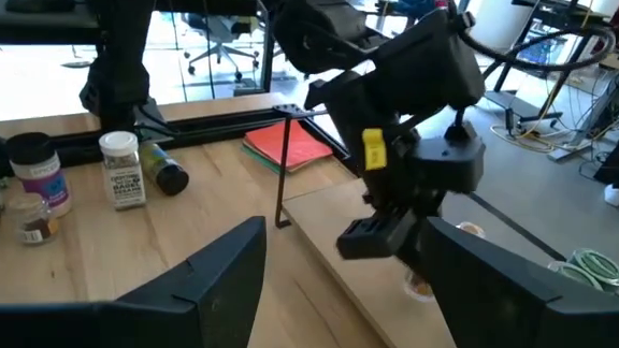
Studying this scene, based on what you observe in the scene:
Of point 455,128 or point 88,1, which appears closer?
point 455,128

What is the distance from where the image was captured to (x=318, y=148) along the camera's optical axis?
0.69m

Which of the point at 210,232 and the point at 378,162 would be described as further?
the point at 210,232

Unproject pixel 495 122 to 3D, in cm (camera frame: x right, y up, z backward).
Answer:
(170.3, 46.7, -314.0)

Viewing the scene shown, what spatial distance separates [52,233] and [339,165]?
46.1 cm

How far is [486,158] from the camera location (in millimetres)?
2549

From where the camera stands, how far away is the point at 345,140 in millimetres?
322

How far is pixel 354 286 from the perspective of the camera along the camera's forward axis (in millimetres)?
400

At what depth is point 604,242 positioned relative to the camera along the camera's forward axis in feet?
6.40

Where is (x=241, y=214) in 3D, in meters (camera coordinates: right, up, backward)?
(-0.104, -0.061, -0.532)

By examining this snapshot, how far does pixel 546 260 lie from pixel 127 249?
1978 millimetres

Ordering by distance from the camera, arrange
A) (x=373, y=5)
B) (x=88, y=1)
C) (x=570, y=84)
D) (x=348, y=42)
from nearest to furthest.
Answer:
(x=348, y=42)
(x=88, y=1)
(x=373, y=5)
(x=570, y=84)

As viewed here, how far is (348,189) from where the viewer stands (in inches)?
21.47

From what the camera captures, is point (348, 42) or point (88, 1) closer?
point (348, 42)

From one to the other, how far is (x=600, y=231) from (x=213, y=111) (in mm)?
2356

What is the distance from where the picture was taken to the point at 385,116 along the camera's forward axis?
30.5cm

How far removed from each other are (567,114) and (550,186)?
1.24 m

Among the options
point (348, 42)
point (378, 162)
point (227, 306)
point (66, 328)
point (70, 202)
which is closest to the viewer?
point (66, 328)

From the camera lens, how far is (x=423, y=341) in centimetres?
35.6

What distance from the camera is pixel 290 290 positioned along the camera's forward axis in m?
0.44

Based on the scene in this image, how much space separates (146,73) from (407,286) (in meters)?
0.49

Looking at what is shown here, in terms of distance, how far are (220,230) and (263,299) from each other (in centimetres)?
12.8

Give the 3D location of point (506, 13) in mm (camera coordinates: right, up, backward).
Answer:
(2284, 1862, -3954)
